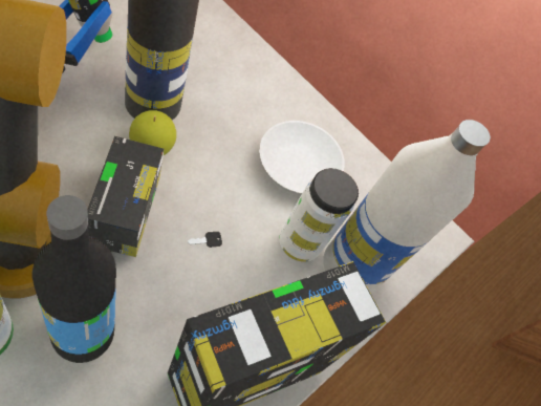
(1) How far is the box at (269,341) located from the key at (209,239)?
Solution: ~11.1 inches
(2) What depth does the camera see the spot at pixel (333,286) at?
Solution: ~21.9 inches
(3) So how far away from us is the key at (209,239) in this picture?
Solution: ~30.4 inches
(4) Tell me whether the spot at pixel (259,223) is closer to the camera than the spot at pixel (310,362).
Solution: No
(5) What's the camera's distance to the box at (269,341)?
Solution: ~20.2 inches
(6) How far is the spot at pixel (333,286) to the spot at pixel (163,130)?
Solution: ~13.8 inches
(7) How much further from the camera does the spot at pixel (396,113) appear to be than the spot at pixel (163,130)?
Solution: ~9.8 inches
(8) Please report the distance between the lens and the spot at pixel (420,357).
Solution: ~66.4 inches
